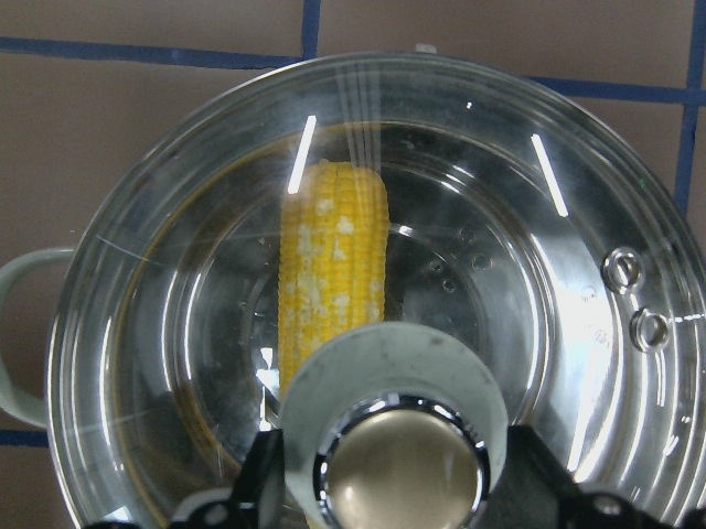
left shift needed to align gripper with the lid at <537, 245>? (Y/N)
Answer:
N
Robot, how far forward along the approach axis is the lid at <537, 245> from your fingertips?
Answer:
Estimated 8.3 centimetres.
